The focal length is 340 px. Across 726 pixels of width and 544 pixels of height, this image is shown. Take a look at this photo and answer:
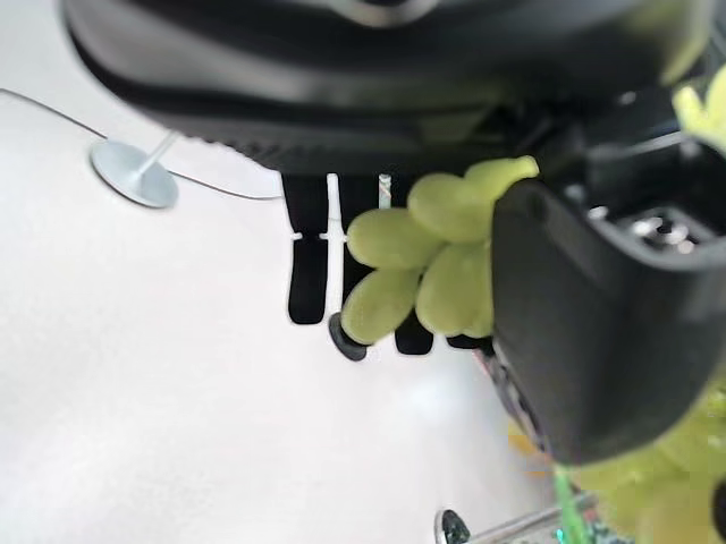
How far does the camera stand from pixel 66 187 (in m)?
0.828

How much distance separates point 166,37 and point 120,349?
87.8cm

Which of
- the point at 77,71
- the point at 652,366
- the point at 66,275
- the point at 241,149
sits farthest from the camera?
the point at 77,71

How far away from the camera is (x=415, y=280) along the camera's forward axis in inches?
4.06

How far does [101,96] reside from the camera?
3.582 feet

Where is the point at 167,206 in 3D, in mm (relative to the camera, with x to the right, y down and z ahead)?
(-636, -224, 1035)

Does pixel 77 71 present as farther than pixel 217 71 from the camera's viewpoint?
Yes

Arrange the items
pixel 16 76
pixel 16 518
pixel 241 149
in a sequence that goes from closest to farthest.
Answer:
pixel 241 149 → pixel 16 518 → pixel 16 76

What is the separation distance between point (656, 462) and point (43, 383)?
84.2 centimetres

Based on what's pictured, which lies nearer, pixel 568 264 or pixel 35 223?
pixel 568 264

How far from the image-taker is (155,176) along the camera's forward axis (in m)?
1.046

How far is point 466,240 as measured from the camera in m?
0.097

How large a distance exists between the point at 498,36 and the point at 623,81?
17mm

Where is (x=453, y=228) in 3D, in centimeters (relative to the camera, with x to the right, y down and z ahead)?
(2.0, -1.5, 9.6)

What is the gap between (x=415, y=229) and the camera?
0.287 feet

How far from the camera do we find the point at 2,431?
52.4cm

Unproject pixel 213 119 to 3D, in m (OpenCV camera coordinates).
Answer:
(-0.032, -0.031, 0.066)

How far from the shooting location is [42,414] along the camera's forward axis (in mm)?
575

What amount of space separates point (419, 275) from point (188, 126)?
0.064 metres

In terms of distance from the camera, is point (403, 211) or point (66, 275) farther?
point (66, 275)

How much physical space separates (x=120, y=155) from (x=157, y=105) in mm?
1181

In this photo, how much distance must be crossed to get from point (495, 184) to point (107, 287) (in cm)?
94.9

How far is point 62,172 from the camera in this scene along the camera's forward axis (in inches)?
33.01
